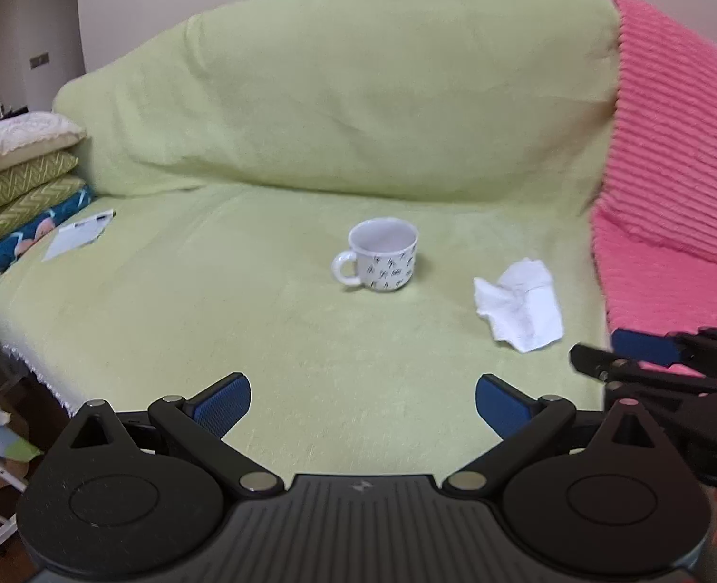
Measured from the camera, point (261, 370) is 38 centimetres away.
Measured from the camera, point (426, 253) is 54 centimetres away.
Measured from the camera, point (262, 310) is 46 centimetres away.
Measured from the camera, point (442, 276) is 49 centimetres away.
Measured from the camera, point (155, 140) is 81 centimetres away.
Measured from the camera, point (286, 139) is 70 centimetres away.
